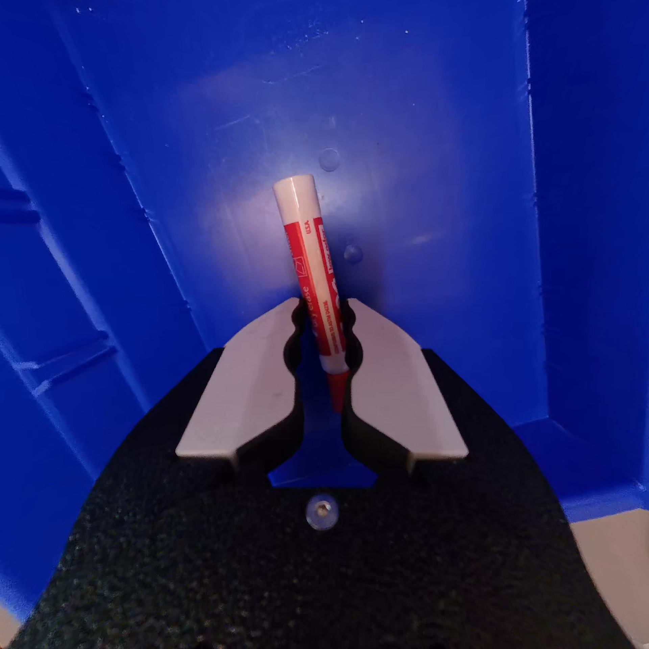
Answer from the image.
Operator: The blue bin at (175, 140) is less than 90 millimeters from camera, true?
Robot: no
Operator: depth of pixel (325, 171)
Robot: 127 millimeters
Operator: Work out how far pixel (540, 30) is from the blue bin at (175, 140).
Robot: 157 millimeters
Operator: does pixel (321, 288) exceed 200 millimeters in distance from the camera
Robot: no
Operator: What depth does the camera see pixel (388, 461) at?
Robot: 66 millimeters
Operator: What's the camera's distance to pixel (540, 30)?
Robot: 108 millimeters
